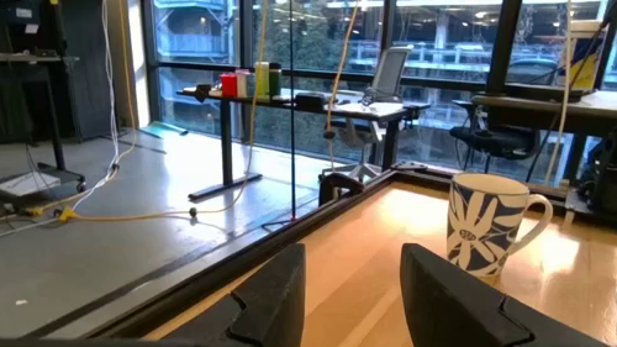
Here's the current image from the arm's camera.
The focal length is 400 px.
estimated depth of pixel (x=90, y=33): 407.7 cm
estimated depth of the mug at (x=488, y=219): 44.6 cm
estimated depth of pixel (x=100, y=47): 418.3 cm
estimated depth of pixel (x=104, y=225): 244.2 cm
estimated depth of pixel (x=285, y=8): 355.0 cm
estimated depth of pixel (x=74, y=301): 170.4 cm
